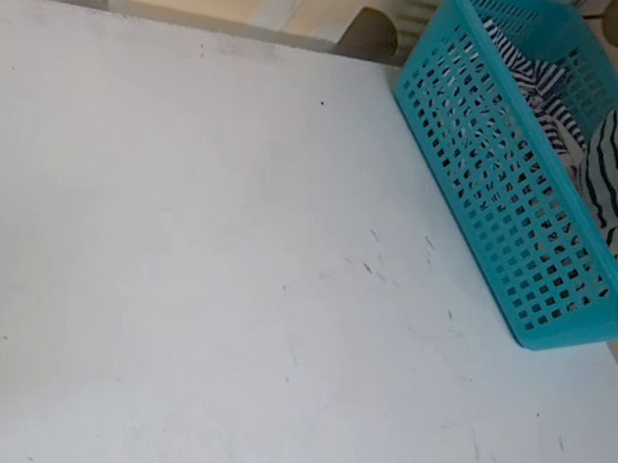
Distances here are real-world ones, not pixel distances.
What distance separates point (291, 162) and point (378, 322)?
0.453ft

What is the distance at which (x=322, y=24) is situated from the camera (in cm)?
64.1

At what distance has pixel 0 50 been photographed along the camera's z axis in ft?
1.166

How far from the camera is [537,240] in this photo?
1.819 ft

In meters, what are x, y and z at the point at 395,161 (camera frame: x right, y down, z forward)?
(0.071, -0.057, 0.601)

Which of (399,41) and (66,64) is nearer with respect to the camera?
(66,64)

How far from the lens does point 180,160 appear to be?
0.414 meters

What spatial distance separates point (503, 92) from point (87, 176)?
358mm

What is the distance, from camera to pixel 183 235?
0.382 meters

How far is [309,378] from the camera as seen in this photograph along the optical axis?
1.290 ft

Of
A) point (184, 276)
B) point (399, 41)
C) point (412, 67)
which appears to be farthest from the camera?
point (399, 41)

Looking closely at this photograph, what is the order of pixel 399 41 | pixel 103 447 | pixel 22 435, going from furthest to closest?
pixel 399 41 → pixel 103 447 → pixel 22 435

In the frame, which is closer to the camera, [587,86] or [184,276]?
[184,276]

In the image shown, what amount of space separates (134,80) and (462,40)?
0.306 meters

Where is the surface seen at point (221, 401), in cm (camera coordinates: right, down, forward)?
(-5.2, 9.4, 33.8)

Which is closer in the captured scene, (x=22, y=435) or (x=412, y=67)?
(x=22, y=435)

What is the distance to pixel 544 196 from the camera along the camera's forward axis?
0.545 m

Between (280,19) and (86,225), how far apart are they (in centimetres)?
33.8

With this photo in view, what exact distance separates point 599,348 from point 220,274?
1.511 ft

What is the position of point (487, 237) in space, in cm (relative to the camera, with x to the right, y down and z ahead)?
(15.0, 1.0, 59.1)

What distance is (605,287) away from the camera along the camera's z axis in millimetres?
512

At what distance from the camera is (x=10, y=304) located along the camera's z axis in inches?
10.92

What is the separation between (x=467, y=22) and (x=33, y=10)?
0.364 m
